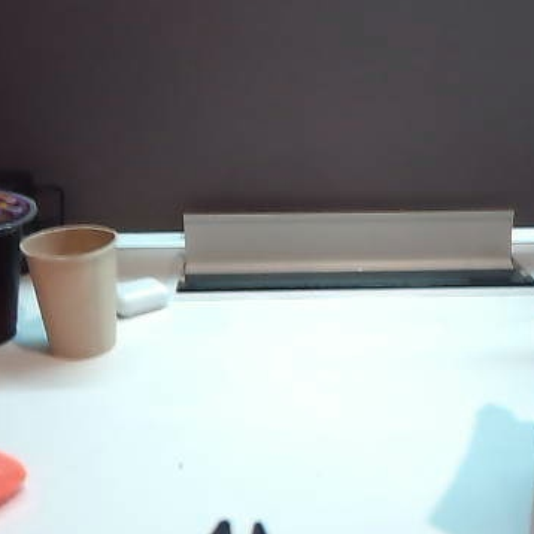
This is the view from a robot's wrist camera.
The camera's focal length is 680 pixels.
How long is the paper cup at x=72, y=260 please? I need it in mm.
Based on the photo, the length of the paper cup at x=72, y=260 is estimated at 109 mm.
